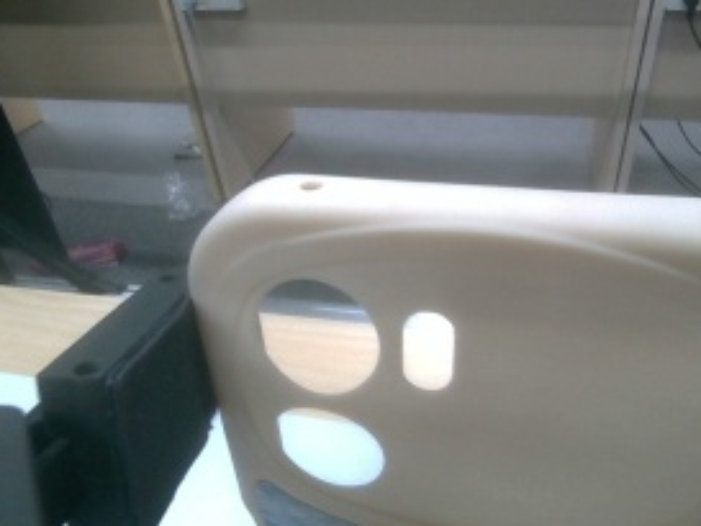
For this image, determine the depth of pixel (x=106, y=186).
A) 2.02 metres
B) 0.48 metres
C) 0.98 metres
D) 0.23 metres
=> A
What depth would a depth sensor at the camera report for the cream phone case @ (x=504, y=365)?
A) 0.07 metres
B) 0.13 metres
=> A
Which would the camera see as farther away: pixel (x=412, y=103) or pixel (x=532, y=239)?
A) pixel (x=532, y=239)
B) pixel (x=412, y=103)
=> B
What is the Euclidean distance between the cream phone case @ (x=504, y=365) and pixel (x=679, y=170)?
A) 0.87 metres
B) 3.47 metres
C) 1.74 metres
D) 0.44 metres
=> C
Of pixel (x=650, y=83) and pixel (x=627, y=268), which sits deeper in the scene?
A) pixel (x=650, y=83)
B) pixel (x=627, y=268)
=> A
